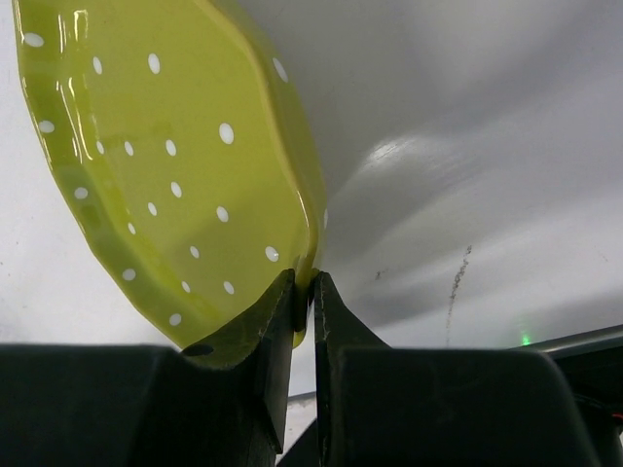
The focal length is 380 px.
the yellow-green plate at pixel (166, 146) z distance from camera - 20 centimetres
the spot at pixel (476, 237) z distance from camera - 20 centimetres
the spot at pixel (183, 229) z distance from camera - 22 centimetres
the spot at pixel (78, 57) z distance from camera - 20 centimetres
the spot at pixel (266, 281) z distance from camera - 21 centimetres
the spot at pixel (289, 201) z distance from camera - 17 centimetres
